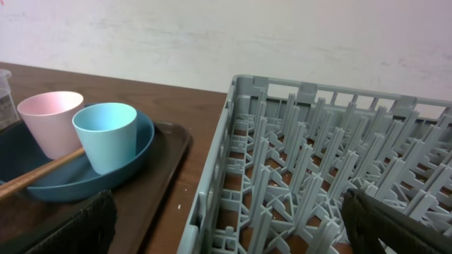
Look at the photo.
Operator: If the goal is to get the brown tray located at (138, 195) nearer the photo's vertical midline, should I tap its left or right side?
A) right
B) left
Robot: B) left
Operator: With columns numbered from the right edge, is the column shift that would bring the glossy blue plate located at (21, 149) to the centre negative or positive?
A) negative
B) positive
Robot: A) negative
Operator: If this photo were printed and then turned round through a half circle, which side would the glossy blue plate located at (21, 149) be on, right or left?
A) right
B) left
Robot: A) right
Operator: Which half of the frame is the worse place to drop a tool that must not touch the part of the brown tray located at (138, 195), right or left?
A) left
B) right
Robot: A) left
